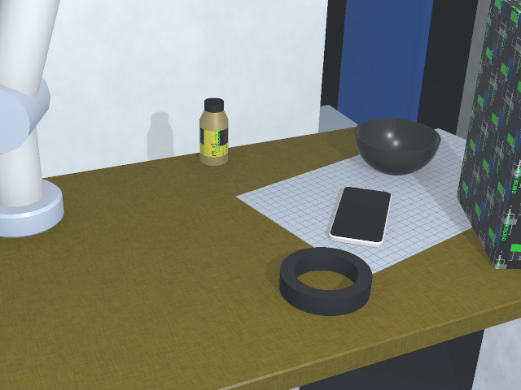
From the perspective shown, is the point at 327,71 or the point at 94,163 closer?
the point at 94,163

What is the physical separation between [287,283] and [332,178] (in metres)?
0.329

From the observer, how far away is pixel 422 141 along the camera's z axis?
1.213m

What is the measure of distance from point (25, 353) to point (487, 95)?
2.114ft

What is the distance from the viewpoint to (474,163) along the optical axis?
1.036m

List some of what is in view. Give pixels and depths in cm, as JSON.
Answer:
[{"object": "phone", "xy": [361, 217], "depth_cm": 103.7}, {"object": "bowl", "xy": [396, 140], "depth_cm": 123.4}]

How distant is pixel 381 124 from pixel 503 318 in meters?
0.434

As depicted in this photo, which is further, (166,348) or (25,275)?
(25,275)

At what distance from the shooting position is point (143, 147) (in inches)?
57.90

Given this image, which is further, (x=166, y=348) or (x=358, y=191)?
(x=358, y=191)

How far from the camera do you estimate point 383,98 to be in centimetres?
306.3

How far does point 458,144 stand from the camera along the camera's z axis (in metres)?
1.288

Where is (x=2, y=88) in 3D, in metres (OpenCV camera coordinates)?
(-0.304, -0.126, 0.893)

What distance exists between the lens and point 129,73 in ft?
4.563

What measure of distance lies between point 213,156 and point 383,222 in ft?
0.979

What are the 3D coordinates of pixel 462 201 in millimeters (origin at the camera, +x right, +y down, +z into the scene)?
(289, 9, 1085)

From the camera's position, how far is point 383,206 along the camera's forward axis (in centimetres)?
106.6

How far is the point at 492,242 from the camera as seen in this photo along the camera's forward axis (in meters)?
0.955
